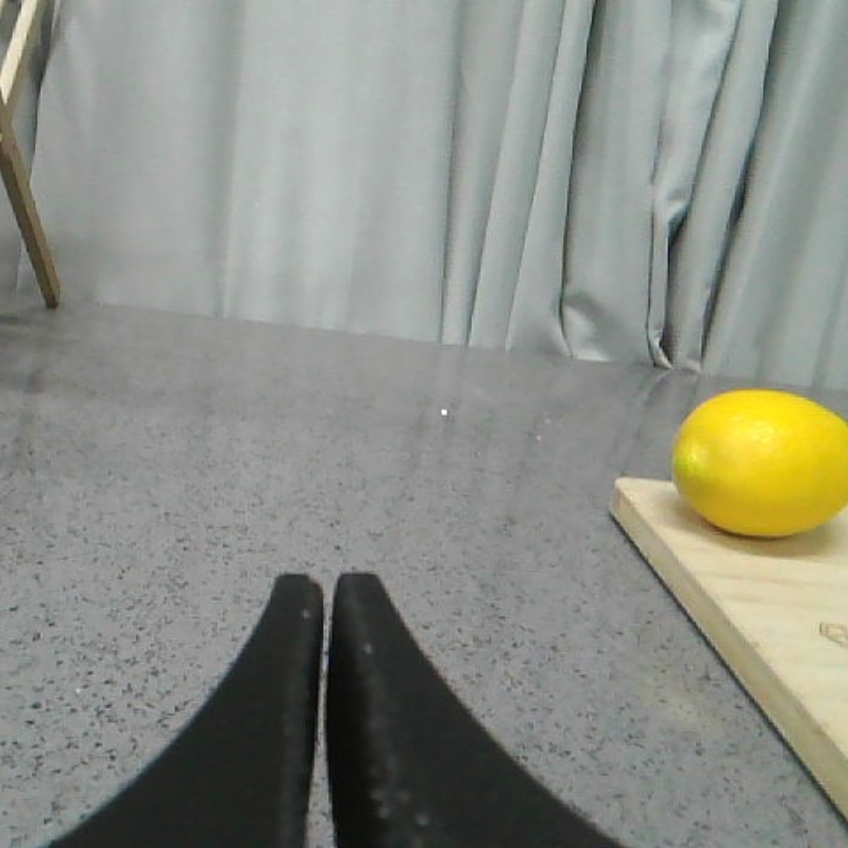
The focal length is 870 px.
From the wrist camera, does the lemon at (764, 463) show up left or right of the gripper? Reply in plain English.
With the gripper as reference, the lemon at (764, 463) sits to the right.

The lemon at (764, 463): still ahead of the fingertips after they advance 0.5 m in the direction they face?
no

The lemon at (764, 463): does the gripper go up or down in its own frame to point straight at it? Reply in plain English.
For pointing at the lemon at (764, 463), the required vertical shift in the gripper's own frame is down.

